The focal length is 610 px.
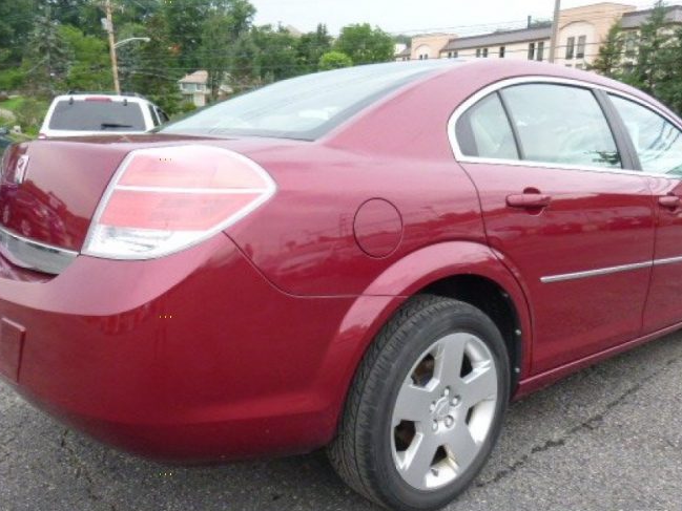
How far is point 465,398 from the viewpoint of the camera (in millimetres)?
2033

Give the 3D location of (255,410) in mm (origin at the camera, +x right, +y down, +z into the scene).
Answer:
(-226, 415, 1622)

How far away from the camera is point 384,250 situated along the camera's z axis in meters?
1.75

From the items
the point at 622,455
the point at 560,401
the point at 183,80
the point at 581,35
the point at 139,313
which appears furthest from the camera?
the point at 183,80

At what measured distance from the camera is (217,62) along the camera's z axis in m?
75.4

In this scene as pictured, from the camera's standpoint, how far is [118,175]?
1.60 meters

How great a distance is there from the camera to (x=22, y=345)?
5.42 ft

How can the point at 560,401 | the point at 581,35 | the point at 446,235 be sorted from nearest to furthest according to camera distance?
the point at 446,235, the point at 560,401, the point at 581,35

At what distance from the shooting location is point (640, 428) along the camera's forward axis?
2.59 meters

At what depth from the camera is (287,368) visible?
1633mm

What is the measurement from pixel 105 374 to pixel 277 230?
1.79 ft

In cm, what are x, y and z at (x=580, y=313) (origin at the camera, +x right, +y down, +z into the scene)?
(98, 24, 244)

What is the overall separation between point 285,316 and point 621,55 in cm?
4866

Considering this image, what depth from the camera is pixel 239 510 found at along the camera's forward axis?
2.02m

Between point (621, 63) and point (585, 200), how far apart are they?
1902 inches

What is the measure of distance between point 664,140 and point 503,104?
1331mm

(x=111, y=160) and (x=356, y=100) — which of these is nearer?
(x=111, y=160)

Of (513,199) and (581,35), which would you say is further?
(581,35)

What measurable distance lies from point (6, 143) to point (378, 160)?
11.0m

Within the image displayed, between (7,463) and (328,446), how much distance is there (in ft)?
4.13

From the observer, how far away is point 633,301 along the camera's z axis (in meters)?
2.70

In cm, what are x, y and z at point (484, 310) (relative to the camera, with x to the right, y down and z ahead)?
(53, 20, 222)

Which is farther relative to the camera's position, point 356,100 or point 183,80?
point 183,80
